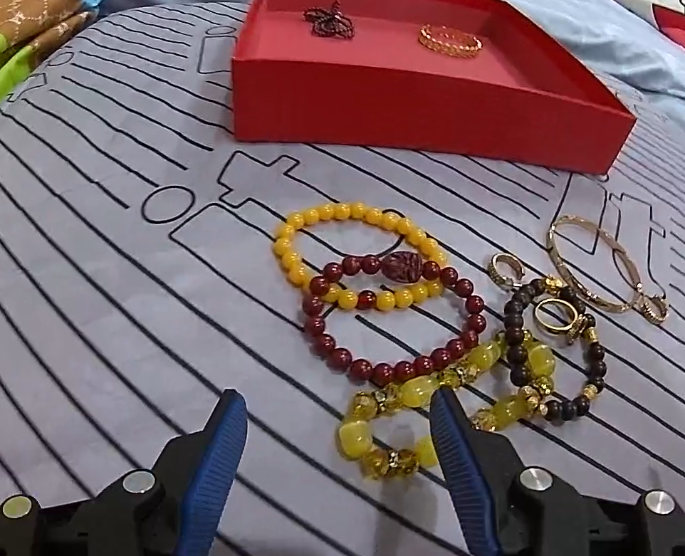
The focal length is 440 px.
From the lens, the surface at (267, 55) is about 29 centimetres away.
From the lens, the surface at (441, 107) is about 21 centimetres away.
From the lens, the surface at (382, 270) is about 17 centimetres away.
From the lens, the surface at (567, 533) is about 6 centimetres away.
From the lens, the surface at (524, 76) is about 34 centimetres away.
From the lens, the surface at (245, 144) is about 22 centimetres away.
